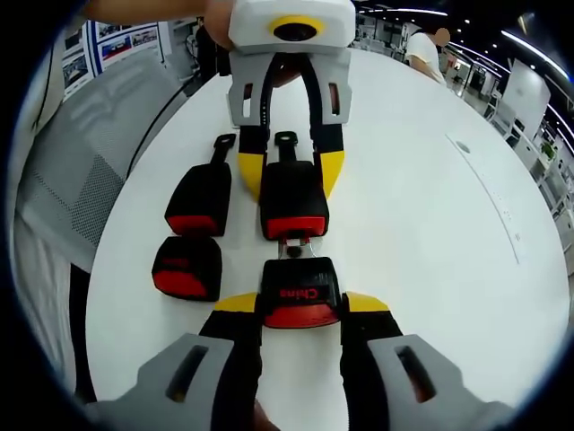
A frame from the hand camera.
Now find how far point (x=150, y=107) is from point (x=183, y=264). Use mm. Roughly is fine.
Just about 388 mm.
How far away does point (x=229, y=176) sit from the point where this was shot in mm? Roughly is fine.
Point (x=229, y=176) sits about 174 mm away.
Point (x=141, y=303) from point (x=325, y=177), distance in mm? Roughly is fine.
They're about 201 mm apart.
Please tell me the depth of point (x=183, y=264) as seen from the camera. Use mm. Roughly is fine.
Approximately 110 mm.
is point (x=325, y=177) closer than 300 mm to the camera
yes
